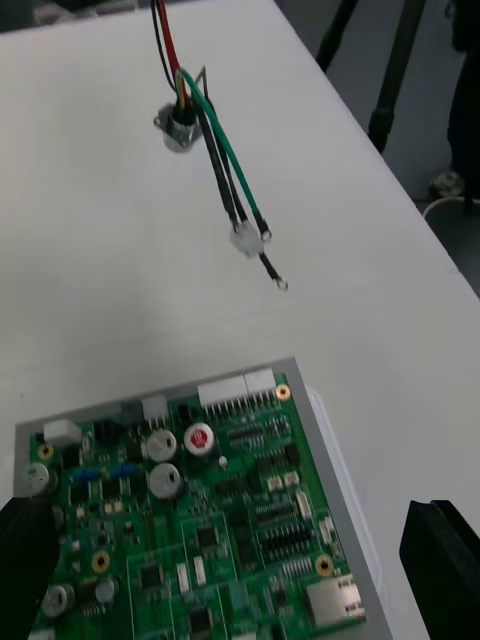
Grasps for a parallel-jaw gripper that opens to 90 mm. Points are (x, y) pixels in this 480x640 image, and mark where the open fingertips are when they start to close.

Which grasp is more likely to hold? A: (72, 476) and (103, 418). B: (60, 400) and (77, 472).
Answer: B

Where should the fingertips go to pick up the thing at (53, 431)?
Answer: [[50, 465], [82, 409]]

